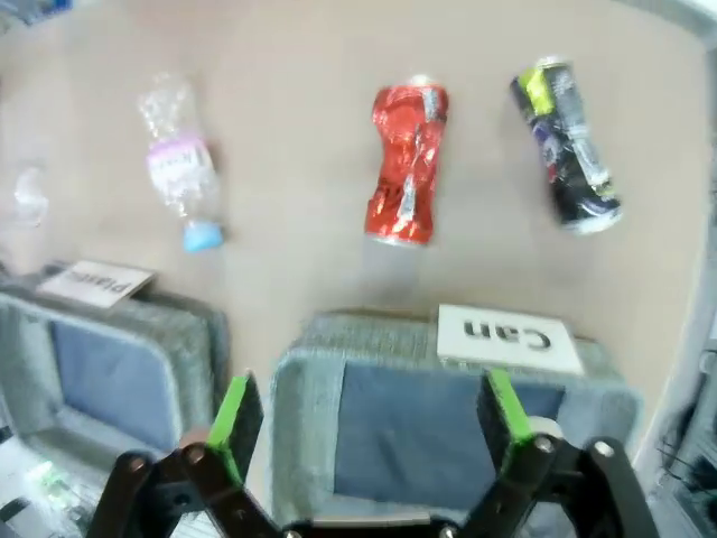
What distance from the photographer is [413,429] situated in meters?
0.353

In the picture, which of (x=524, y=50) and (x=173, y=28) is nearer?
(x=524, y=50)

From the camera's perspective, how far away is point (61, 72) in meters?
0.369

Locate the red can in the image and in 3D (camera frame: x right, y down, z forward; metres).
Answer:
(406, 181), at (0.034, -0.070, 0.290)

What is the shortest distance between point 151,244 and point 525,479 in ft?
1.294

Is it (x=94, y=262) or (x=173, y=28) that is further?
(x=94, y=262)

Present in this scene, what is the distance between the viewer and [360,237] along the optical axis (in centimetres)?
34.2

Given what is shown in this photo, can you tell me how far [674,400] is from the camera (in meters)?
0.314

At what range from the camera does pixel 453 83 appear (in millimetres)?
310

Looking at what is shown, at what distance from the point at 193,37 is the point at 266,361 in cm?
33.5

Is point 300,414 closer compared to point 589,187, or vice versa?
point 589,187

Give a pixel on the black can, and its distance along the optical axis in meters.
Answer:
(562,145), 0.264 meters

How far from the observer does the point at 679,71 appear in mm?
266

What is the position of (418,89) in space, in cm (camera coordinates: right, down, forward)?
(4.3, -13.7, 27.2)

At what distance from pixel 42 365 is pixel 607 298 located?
2.150 feet

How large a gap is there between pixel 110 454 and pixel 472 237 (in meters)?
0.483

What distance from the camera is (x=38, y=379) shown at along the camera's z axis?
410 millimetres

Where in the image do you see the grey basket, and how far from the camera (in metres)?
[308,387], 0.355 metres

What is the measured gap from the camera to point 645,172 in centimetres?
29.1

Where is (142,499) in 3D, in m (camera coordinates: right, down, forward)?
(-0.054, 0.056, 0.081)
